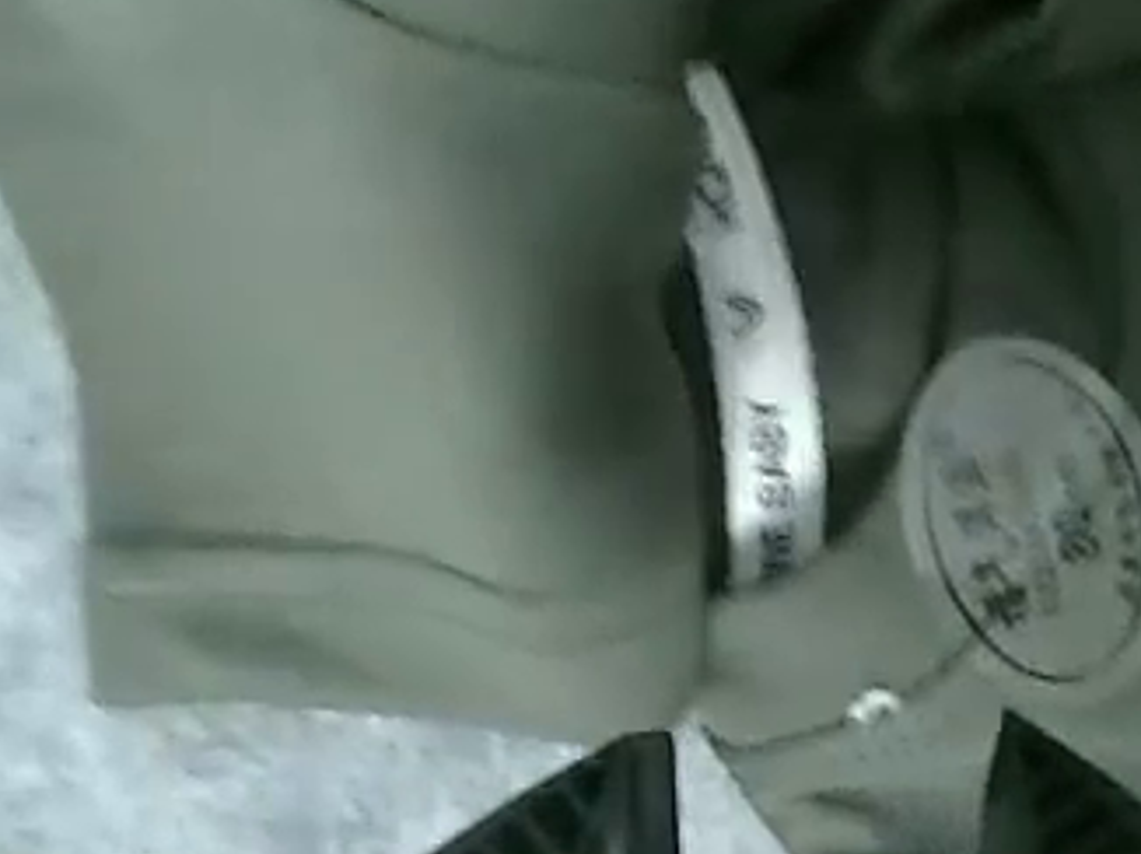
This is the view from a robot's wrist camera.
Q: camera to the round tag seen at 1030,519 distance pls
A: Depth: 0.170 m.
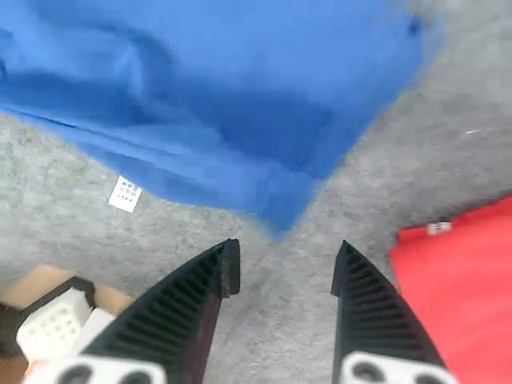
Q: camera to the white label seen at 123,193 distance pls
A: Depth: 0.215 m.
